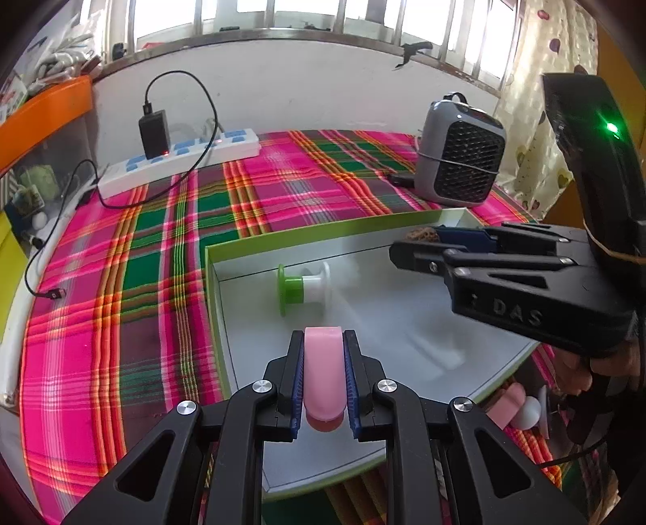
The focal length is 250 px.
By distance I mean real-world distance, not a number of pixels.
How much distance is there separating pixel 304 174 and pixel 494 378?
29.2 centimetres

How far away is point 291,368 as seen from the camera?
0.09m

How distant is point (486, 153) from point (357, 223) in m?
0.20

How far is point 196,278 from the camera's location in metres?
0.17

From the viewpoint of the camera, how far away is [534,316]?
61mm

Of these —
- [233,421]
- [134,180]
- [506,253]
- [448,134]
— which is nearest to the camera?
[233,421]

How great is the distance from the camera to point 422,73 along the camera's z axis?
0.40 metres

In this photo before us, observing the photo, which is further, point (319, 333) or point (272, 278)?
point (272, 278)

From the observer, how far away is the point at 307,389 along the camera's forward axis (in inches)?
3.66

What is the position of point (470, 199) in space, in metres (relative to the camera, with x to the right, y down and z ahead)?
(0.187, -0.095, 0.264)

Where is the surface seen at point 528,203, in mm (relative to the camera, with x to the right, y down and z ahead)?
(704, -245, 609)

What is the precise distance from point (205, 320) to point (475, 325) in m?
0.20

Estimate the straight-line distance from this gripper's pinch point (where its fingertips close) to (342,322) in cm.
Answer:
3.3

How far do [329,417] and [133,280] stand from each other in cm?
18.5

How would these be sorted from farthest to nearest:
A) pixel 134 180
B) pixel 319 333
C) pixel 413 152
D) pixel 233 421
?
pixel 413 152 > pixel 134 180 > pixel 319 333 > pixel 233 421

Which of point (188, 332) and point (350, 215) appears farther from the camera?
point (350, 215)

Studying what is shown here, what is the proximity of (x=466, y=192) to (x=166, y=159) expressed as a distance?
39.1 cm

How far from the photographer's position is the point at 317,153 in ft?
1.14

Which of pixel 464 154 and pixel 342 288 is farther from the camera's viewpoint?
pixel 464 154

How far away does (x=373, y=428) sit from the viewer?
0.214 feet

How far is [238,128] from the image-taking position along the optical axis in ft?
1.36

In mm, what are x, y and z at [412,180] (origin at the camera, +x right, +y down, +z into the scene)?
(118, -124, 297)

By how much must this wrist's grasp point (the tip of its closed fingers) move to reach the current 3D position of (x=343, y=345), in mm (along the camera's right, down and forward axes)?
(10, -3, -23)

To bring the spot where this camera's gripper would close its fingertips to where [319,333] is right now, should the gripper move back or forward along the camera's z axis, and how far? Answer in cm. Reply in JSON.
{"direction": "back", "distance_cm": 1.9}

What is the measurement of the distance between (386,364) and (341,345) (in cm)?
5.4

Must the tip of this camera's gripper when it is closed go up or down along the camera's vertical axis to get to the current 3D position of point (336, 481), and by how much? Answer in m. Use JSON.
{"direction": "down", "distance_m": 0.045}

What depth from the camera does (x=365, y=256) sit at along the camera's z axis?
201 mm
